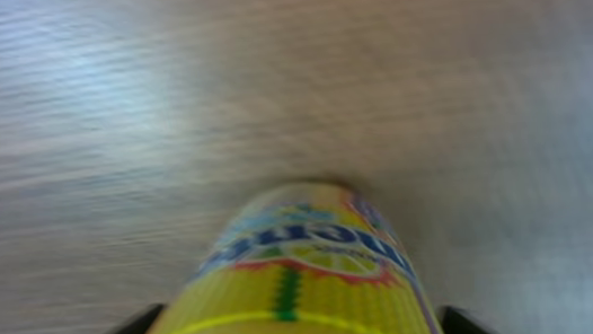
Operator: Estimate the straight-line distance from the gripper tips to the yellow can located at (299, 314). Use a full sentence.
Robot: The yellow can located at (299, 314) sits 42 millimeters from the gripper's fingertips.
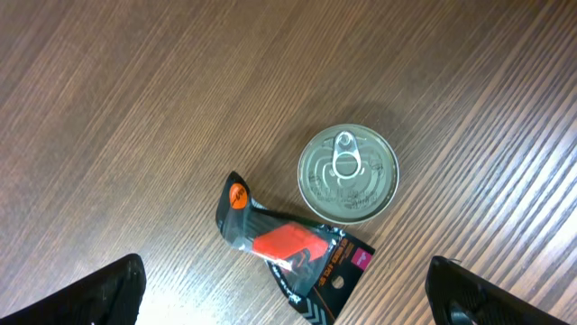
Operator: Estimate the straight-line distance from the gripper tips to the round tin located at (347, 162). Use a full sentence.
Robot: The round tin located at (347, 162) sits 146 millimeters from the gripper's fingertips.
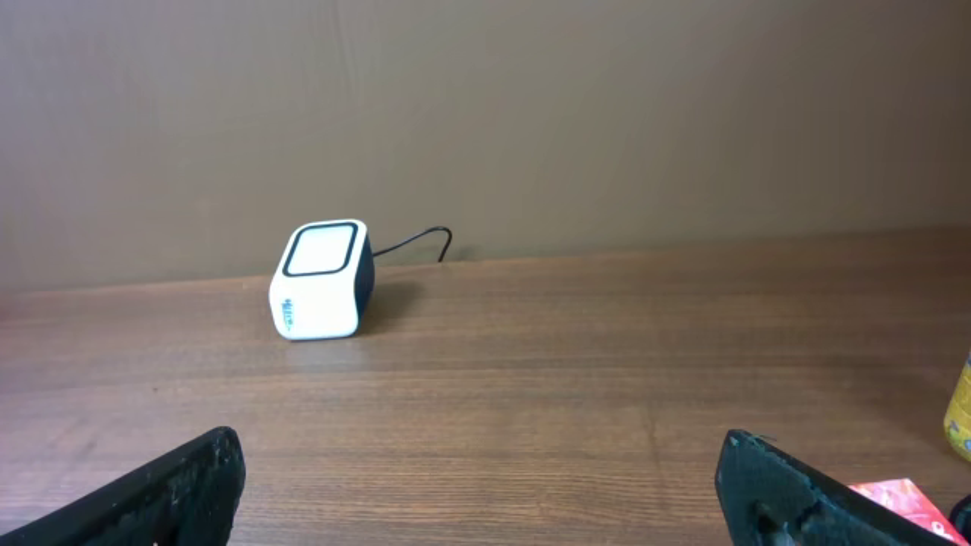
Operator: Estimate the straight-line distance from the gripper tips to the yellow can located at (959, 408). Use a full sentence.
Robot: The yellow can located at (959, 408) sits 355 millimeters from the gripper's fingertips.
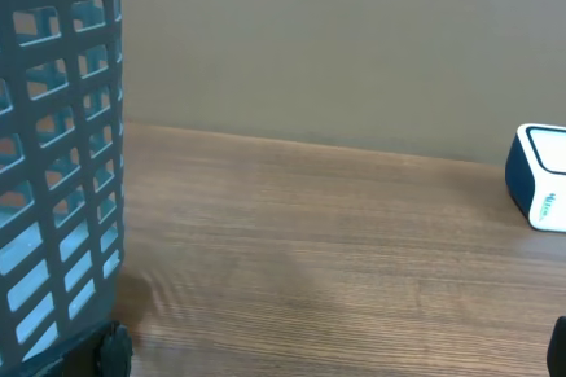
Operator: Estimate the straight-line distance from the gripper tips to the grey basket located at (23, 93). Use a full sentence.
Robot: The grey basket located at (23, 93) sits 168 millimeters from the gripper's fingertips.
